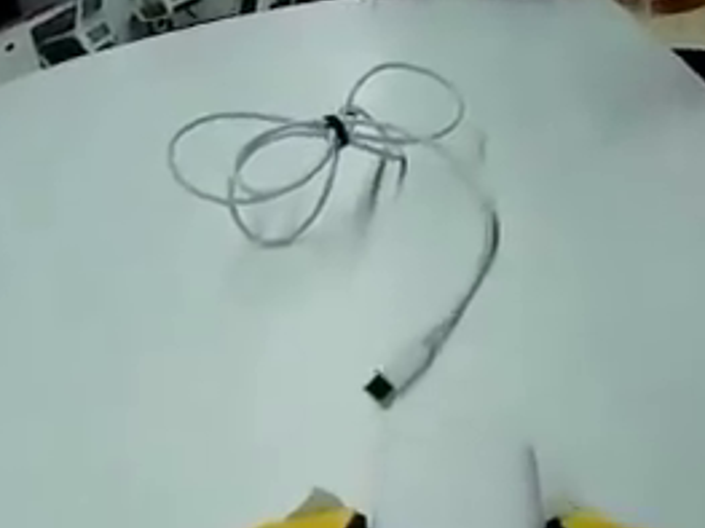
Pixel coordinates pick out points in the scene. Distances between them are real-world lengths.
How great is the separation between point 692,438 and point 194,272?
0.679 ft

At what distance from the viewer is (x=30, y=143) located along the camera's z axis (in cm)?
49.0

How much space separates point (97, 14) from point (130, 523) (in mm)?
3573

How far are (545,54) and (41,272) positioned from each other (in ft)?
1.236

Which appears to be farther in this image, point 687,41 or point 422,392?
point 687,41

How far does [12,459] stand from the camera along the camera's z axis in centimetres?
17.8

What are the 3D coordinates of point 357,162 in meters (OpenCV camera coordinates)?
(0.002, -0.054, 0.301)

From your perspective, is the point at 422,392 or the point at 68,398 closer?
the point at 422,392

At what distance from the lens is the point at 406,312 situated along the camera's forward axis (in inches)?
7.90

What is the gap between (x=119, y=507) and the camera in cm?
15.6

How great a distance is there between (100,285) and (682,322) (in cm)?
25.1

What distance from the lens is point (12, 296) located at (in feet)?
0.878

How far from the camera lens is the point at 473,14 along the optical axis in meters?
0.529

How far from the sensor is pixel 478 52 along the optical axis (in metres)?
0.423

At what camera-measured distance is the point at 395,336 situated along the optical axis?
19.2 cm

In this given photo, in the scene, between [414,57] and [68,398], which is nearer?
[68,398]

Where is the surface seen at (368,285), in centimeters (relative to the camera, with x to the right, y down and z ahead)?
(0.6, 0.8, 21.8)
